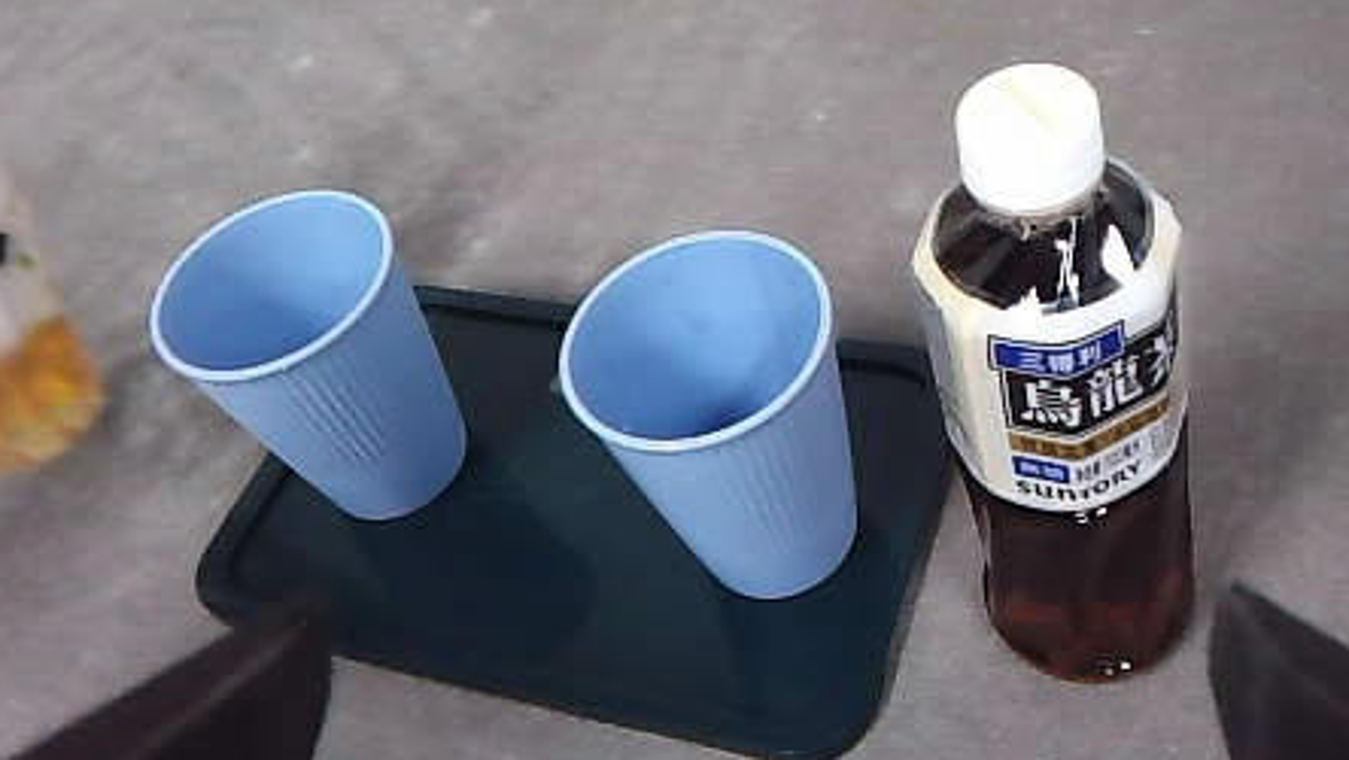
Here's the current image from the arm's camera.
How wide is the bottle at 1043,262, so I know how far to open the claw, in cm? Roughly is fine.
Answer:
I'd put it at 6 cm.
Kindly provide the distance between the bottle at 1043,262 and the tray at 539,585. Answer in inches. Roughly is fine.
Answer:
Approximately 10 in.
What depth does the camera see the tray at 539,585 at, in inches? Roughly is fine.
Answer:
It's about 19 in away.
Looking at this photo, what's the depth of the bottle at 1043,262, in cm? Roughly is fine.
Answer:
I'd say 30 cm.
